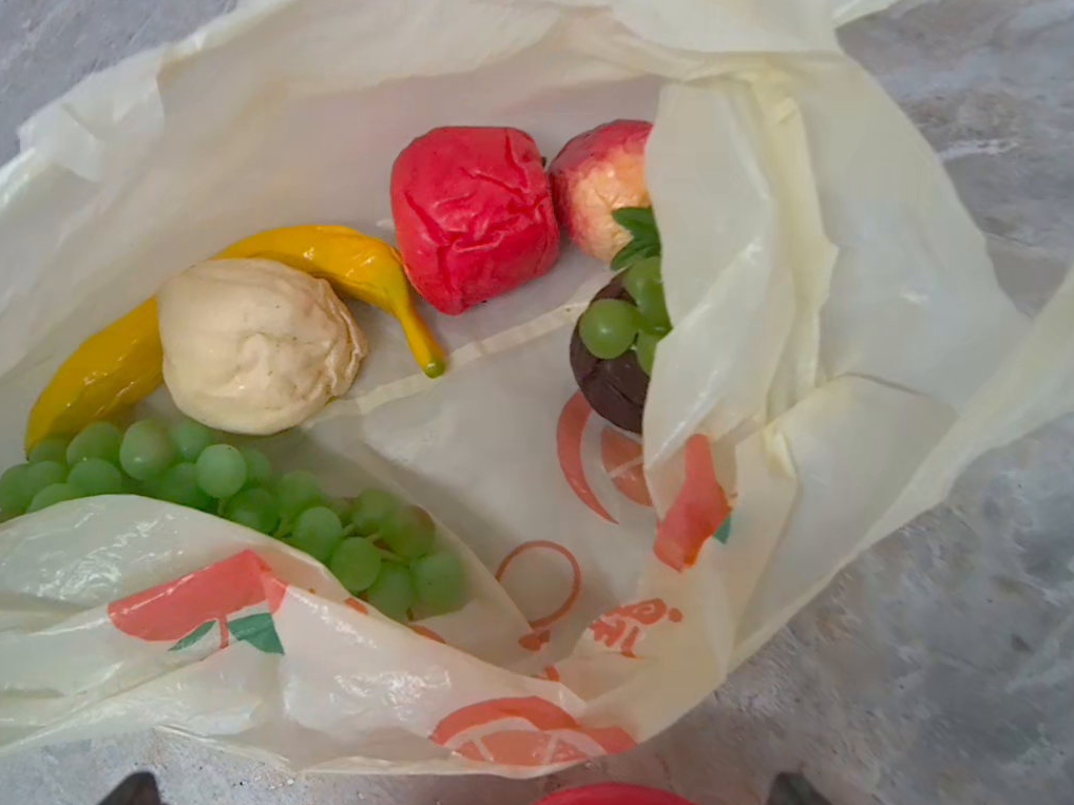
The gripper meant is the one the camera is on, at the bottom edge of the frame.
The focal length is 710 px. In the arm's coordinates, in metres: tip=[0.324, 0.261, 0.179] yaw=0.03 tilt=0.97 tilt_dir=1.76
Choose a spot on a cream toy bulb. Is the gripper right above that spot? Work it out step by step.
Cream toy bulb: at (259, 348)
Spot straight below the gripper: (563, 801)
Gap right in the picture: about -0.109 m
Gap up in the picture: about 0.142 m
Picture right, in the arm's axes = (cos(yaw), sin(yaw)) = (cos(0.03), sin(0.03)) = (1.000, 0.030)
Picture up, in the arm's axes = (-sin(yaw), cos(yaw)) = (-0.030, 1.000)
Move = gap right * picture right + gap up * picture up = -0.109 * (1.000, 0.030) + 0.142 * (-0.030, 1.000) = (-0.113, 0.139) m
Goal = tip + move = (0.324, 0.261) + (-0.113, 0.139) = (0.211, 0.400) m
Length of the move = sqrt((-0.113)^2 + 0.139^2) = 0.179 m
Lined up (within 0.02 m)? 0.179 >= 0.02, so no
